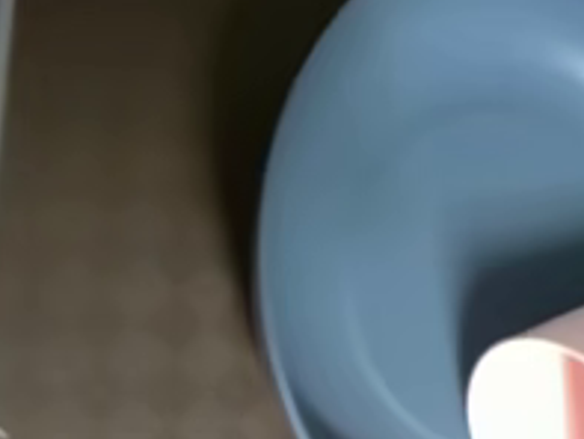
### Work out how far the spot at x=324, y=268 is from the camera's viewpoint. Give it in mm.
I'd estimate 279 mm.

### Work out how far the spot at x=176, y=339 is from the camera's viewpoint. Give it in mm.
I'd estimate 269 mm.

### Work out how far the spot at x=434, y=375 is from the camera's viewpoint. Give it in mm.
I'd estimate 292 mm.

### Work out how far the spot at x=87, y=25 is from the camera's viewpoint. Give it in mm.
I'd estimate 271 mm.

### Work out how far the spot at x=327, y=398 is from the camera's viewpoint. Give it in mm.
I'd estimate 272 mm.

### Work out how far the spot at x=105, y=345 is from the camera's viewpoint. Give it in mm.
I'd estimate 262 mm.

